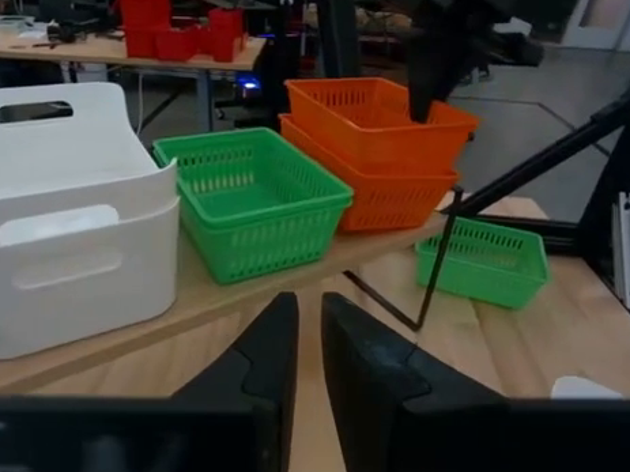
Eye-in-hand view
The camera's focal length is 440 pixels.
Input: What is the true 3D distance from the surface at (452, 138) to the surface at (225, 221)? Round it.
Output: 20 centimeters
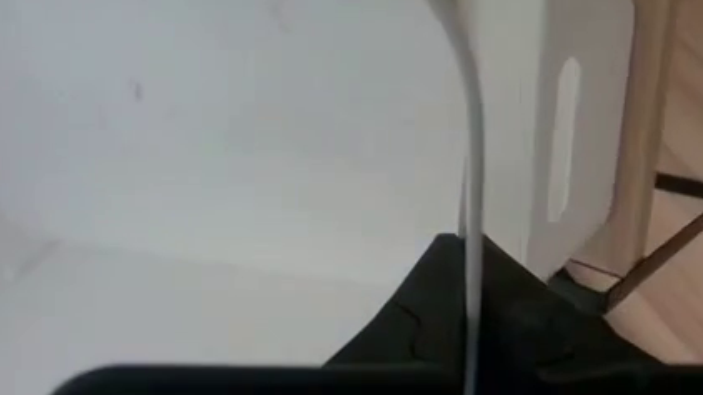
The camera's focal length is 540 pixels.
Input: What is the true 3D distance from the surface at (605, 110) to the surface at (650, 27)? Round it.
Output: 4 centimeters
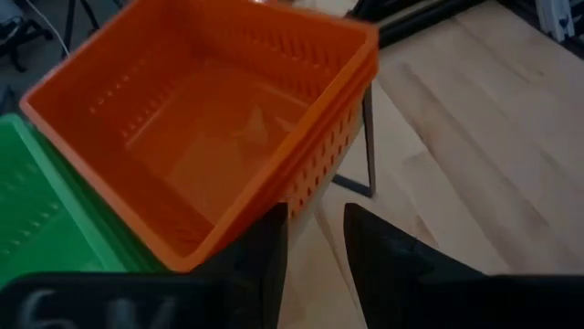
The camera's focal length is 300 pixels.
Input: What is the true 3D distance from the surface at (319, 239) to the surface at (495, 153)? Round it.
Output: 20 centimeters
